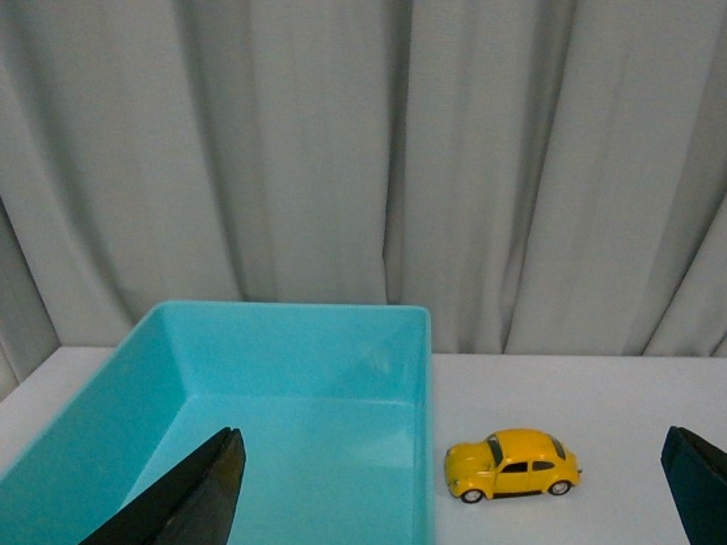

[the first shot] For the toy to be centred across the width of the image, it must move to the left.
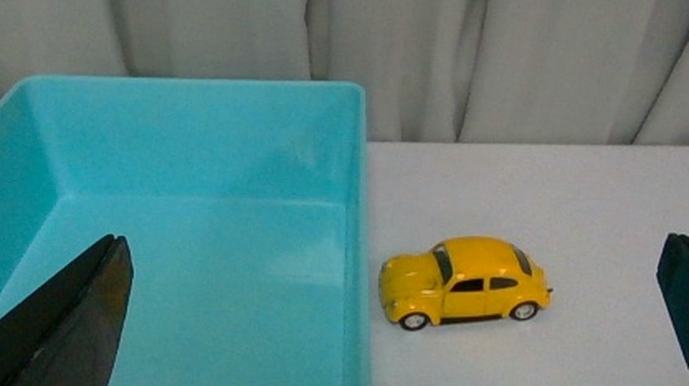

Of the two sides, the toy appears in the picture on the right.
